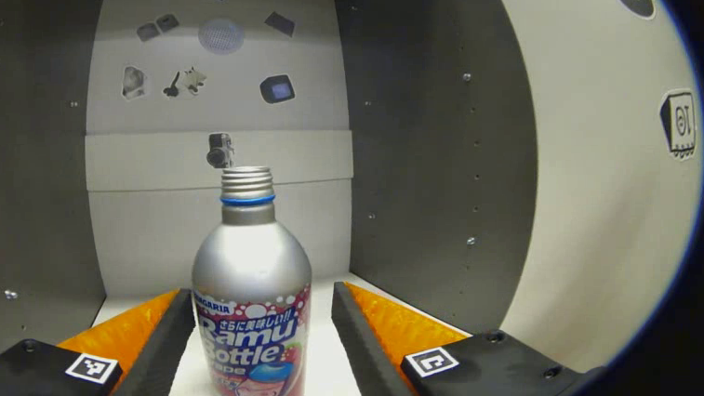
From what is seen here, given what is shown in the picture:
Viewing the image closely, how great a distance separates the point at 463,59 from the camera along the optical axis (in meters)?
0.238

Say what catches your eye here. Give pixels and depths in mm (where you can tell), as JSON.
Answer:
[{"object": "silver bottle", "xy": [251, 320], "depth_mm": 124}, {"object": "cabinet door", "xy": [593, 171]}]

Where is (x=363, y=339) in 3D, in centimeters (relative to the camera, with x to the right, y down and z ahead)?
(0.9, 6.4, 10.9)

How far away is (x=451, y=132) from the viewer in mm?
274

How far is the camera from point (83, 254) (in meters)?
0.227

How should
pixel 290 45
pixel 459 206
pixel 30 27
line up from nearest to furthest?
pixel 30 27 < pixel 459 206 < pixel 290 45

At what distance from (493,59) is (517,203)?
5.18 inches

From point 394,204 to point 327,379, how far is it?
0.759ft

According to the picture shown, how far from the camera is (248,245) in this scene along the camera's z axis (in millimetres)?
128

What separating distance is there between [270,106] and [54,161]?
275mm

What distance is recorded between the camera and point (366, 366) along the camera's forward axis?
9.7 centimetres

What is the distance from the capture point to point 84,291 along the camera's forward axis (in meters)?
0.215

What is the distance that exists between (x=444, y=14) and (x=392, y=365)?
312mm

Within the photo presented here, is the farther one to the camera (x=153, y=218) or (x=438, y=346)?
(x=153, y=218)

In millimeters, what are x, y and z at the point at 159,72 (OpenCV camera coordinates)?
(-232, -175, 287)

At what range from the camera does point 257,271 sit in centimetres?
12.4

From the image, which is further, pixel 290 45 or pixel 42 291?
pixel 290 45

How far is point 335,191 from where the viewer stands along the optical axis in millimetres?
425
